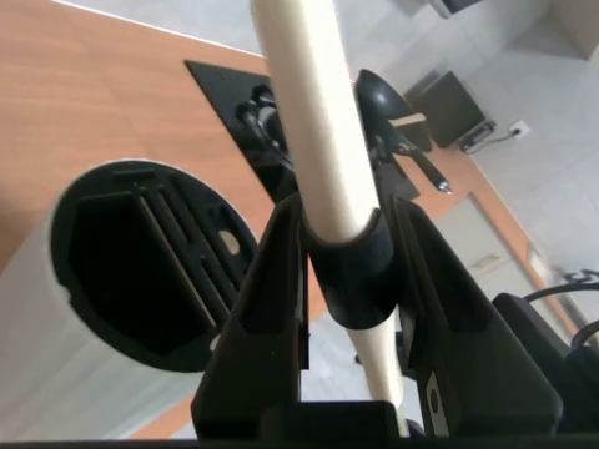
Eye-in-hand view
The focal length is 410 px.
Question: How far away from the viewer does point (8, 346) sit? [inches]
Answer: 9.0 in.

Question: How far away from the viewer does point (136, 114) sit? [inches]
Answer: 22.8 in.

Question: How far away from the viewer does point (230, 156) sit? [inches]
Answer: 27.0 in.

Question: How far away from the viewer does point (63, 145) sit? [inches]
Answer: 18.1 in.

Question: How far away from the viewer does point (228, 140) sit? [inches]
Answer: 27.9 in.

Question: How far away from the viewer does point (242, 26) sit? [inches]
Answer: 35.5 in.

